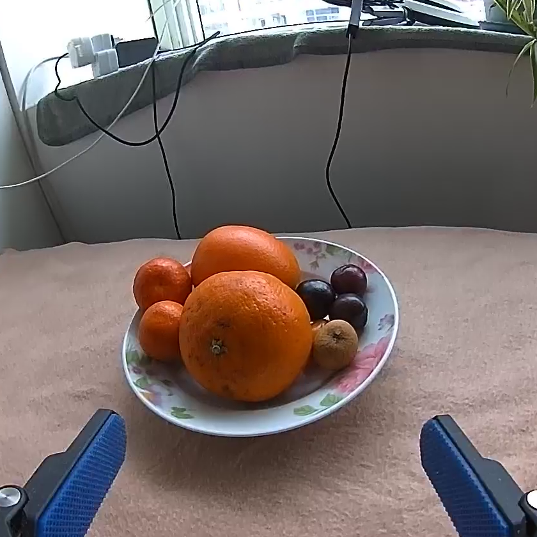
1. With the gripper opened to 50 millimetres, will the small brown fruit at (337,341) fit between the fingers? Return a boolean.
True
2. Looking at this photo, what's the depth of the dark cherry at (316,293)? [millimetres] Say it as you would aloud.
Two hundred forty-eight millimetres.
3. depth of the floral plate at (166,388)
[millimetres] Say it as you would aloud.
Two hundred twenty-six millimetres.
